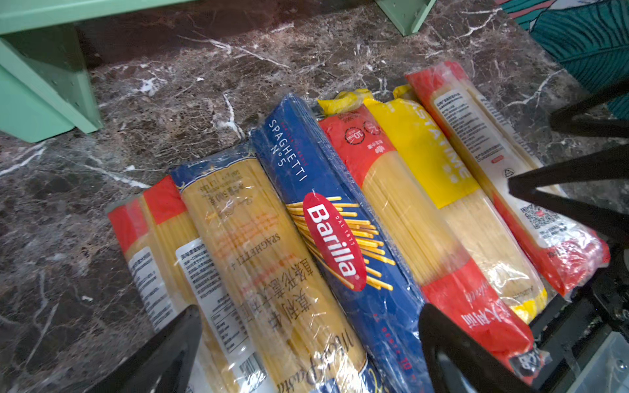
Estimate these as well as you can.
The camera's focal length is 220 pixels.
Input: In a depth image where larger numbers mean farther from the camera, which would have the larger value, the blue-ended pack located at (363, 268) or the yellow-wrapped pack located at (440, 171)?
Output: the yellow-wrapped pack
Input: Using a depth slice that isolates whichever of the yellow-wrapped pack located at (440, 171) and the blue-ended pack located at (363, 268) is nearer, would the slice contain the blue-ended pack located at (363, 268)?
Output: yes
